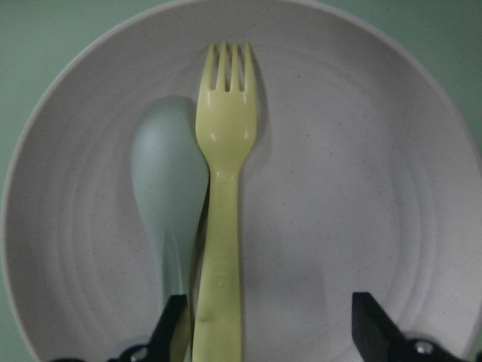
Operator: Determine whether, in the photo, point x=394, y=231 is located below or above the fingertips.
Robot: Above.
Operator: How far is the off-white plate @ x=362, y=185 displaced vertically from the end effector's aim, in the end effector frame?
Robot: 2.2 inches up.
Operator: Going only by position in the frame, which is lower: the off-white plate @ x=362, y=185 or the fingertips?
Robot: The fingertips.
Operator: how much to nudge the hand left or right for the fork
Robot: 0.7 inches to the left.
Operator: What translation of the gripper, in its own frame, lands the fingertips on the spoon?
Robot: 1.8 inches to the left, 2.4 inches up and 0.3 inches forward.
